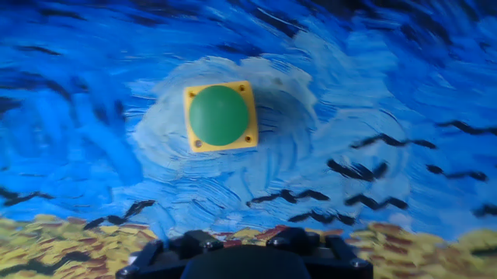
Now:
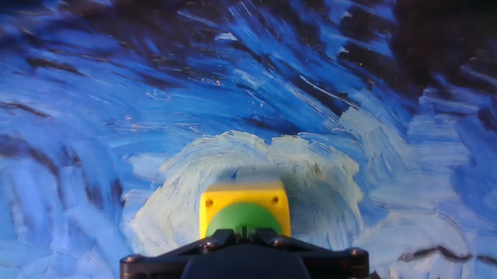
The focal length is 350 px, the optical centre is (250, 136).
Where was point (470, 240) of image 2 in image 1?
[406, 128]
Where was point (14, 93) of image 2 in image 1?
[31, 38]
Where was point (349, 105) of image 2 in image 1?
[299, 29]
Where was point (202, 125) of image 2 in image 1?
[184, 53]
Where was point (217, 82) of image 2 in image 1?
[193, 17]
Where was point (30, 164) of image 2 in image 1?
[47, 93]
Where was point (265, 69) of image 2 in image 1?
[231, 5]
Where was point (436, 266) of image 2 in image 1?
[381, 151]
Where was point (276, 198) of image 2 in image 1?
[242, 87]
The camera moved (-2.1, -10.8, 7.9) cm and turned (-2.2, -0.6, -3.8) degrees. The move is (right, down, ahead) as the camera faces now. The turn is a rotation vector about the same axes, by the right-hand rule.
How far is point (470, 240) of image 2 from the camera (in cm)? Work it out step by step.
Same point in image 1: (406, 128)
Lens distortion: small
With the camera's turn undone = (406, 128) rotated by (2.2, 0.6, 3.8) degrees = (411, 125)
Parallax in y = 125 - 240 = -115 px
Pixels from centre = 125 - 136 = -11 px
Depth = (focal length * move down - pixels from centre * move ahead) / parallax = (350 * (-10.8) - (-11) * 7.9) / (-115) = (-3780 - (-86.9)) / (-115) = -3693.1 / (-115) = 32.1 cm
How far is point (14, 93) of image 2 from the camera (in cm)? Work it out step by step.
Same point in image 1: (31, 38)
Lens distortion: small
With the camera's turn undone = (31, 38) rotated by (2.2, 0.6, 3.8) degrees = (41, 10)
Parallax in y = 10 - 93 = -83 px
Pixels from centre = 10 - 136 = -126 px
Depth = (focal length * move down - pixels from centre * move ahead) / parallax = (350 * (-10.8) - (-126) * 7.9) / (-83) = (-3780 - (-995.4)) / (-83) = -2784.6 / (-83) = 33.5 cm
